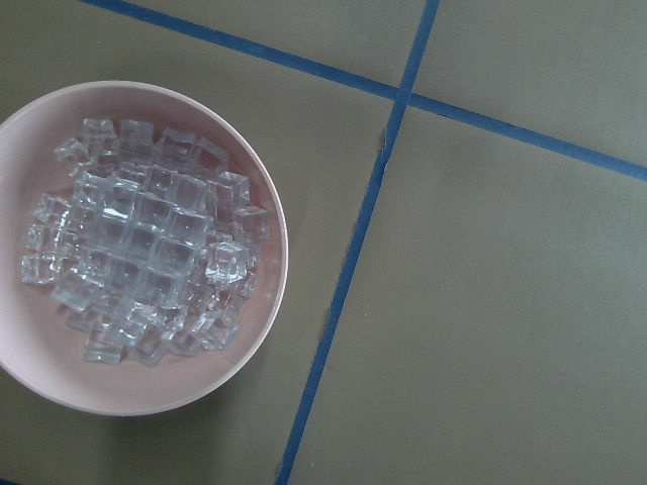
Operator: From where the camera is, is the spot at (589, 374) the more distant one compared to the ice at pixel (153, 254)? Return a boolean.
Robot: True
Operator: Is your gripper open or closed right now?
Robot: I can't tell, because no part of the gripper is visible in the photo.
Operator: Need to know the nearer one: the spot at (150, 91) or the spot at (340, 267).
Robot: The spot at (150, 91).
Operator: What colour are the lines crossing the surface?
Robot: The lines are blue.
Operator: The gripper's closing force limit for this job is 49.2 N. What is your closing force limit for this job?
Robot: 49.2 N
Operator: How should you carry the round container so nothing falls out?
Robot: Keep it level and move slowly.
Operator: Which one is farther, camera-wise: the pink bowl at pixel (153, 392) or the spot at (448, 313)?
Robot: The spot at (448, 313).
Operator: distance camera the spot at (476, 366)
Robot: 0.387 meters.
